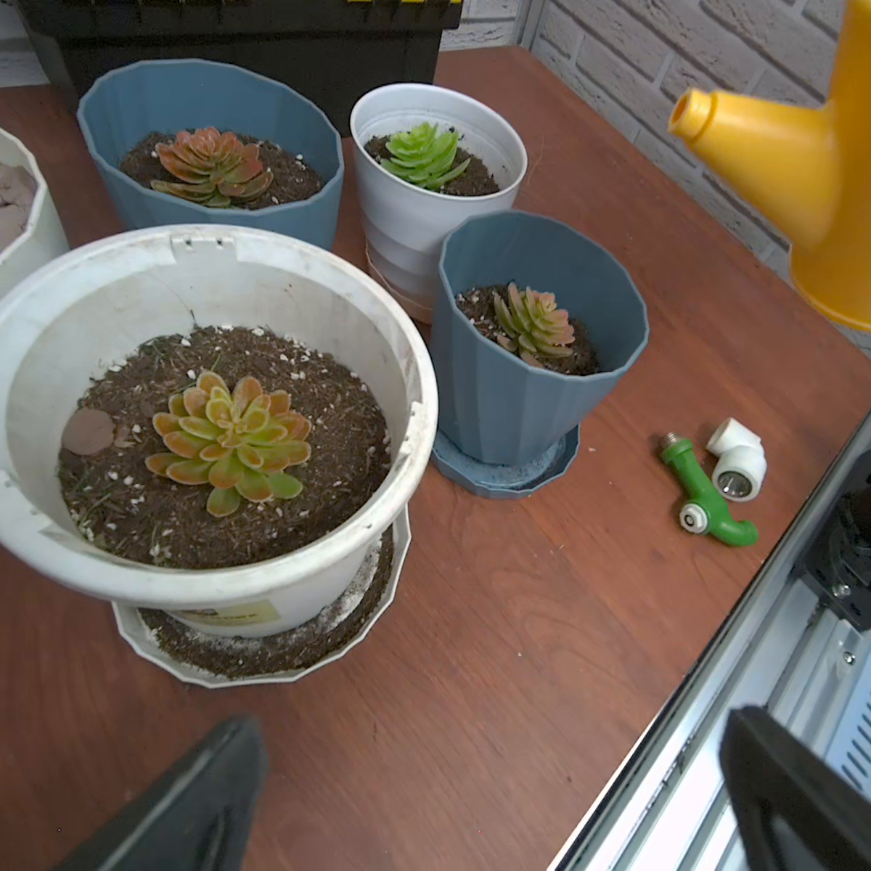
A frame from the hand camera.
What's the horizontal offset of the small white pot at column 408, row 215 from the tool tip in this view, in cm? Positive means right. -6.3
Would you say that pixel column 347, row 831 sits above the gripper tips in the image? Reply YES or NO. NO
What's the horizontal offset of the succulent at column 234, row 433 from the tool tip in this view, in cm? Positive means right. -11.1
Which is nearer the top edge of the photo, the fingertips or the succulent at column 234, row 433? the succulent at column 234, row 433
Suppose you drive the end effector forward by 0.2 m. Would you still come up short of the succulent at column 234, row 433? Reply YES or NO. NO
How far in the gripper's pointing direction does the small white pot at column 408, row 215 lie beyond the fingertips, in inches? 12.6
